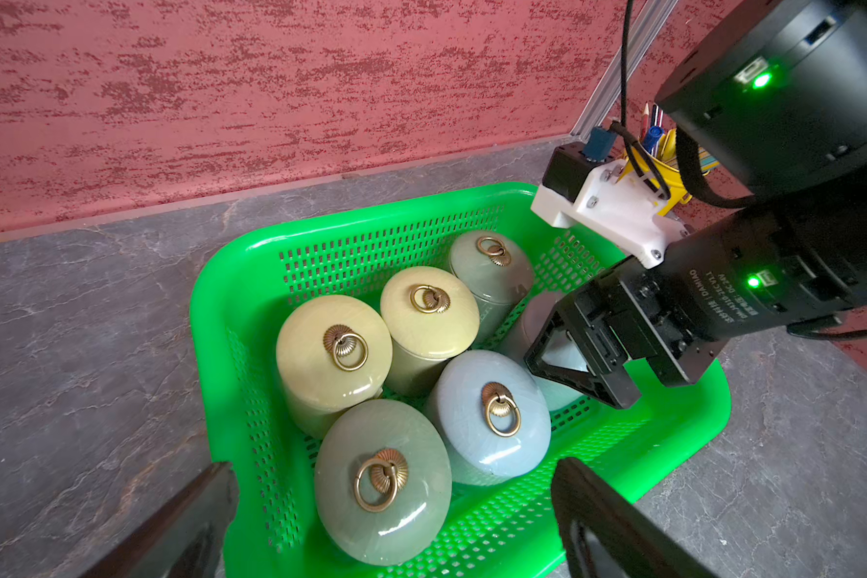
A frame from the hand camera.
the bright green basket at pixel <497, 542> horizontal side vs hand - Right.
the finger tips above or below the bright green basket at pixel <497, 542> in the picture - Above.
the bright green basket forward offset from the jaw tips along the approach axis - 46 mm.
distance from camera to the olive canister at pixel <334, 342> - 217 mm.
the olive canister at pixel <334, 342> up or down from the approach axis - Down.
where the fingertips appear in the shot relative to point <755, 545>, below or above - Above.
